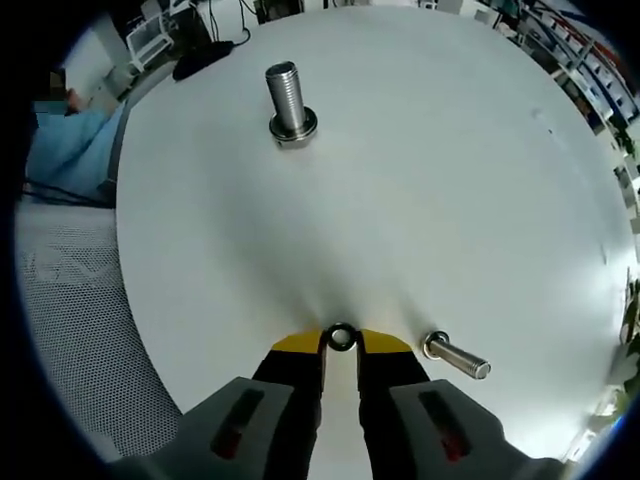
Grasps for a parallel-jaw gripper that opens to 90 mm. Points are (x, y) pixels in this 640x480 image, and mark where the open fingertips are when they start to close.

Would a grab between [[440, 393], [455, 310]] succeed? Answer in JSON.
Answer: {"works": true}

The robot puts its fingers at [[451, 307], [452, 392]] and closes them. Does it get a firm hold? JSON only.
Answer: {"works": true}

